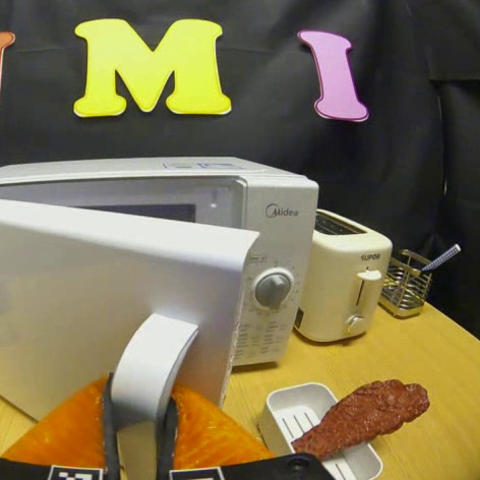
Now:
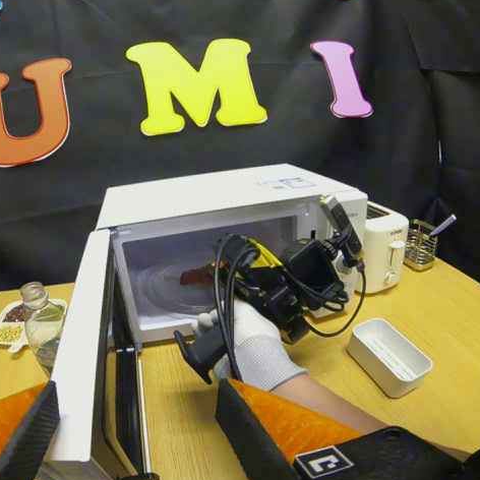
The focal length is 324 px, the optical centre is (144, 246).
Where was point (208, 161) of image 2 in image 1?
[146, 149]
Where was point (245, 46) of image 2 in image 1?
[216, 28]
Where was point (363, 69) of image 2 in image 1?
[361, 69]
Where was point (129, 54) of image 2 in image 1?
[78, 30]
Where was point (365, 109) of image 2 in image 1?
[359, 112]
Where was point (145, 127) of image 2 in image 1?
[79, 107]
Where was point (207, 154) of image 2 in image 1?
[149, 142]
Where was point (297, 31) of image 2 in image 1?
[284, 19]
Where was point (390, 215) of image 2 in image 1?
[364, 233]
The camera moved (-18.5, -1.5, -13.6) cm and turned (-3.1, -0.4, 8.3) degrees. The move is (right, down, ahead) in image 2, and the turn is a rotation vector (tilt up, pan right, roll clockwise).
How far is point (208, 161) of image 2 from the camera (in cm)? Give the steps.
Same point in image 1: (146, 149)
Lens distortion: too large to triangulate
Depth by eye ~ 79.5 cm
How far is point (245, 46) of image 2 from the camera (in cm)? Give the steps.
Same point in image 1: (216, 28)
Lens distortion: too large to triangulate
Depth by eye ~ 68.5 cm
